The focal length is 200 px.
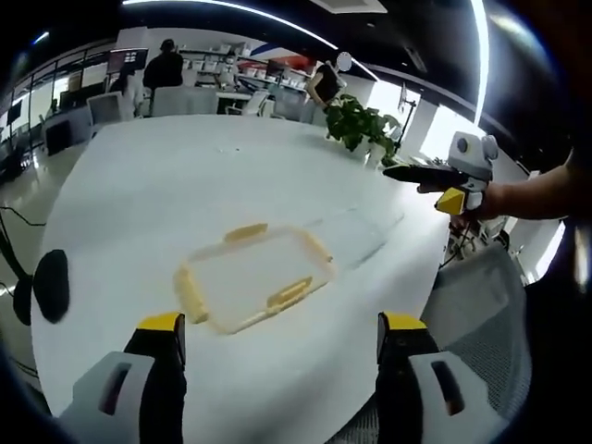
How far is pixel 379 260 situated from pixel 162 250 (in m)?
0.336

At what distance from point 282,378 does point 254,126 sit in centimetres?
93.5

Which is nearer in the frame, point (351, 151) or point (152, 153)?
point (152, 153)

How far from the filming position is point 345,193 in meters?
0.484

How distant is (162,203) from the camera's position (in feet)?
0.892

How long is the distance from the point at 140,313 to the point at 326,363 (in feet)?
0.649

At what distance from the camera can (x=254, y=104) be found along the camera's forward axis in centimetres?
263.1

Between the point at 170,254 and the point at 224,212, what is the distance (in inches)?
4.55

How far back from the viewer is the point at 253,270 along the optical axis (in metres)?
0.231

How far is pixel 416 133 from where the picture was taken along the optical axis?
368.2cm

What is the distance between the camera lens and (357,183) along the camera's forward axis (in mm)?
571

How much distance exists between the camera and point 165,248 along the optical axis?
0.695ft

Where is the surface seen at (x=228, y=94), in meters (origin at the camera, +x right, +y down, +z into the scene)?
(-0.980, -2.042, 2.484)

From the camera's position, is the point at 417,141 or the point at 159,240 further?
the point at 417,141

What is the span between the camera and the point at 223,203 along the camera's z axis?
1.030 ft

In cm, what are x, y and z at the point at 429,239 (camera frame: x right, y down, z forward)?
(39.0, 4.1, 45.1)

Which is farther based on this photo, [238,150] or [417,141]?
[417,141]

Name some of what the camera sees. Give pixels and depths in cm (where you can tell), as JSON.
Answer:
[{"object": "white table", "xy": [166, 194], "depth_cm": 29.2}, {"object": "potted plant", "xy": [361, 125], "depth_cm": 72.8}, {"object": "grey mesh chair", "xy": [481, 305]}]
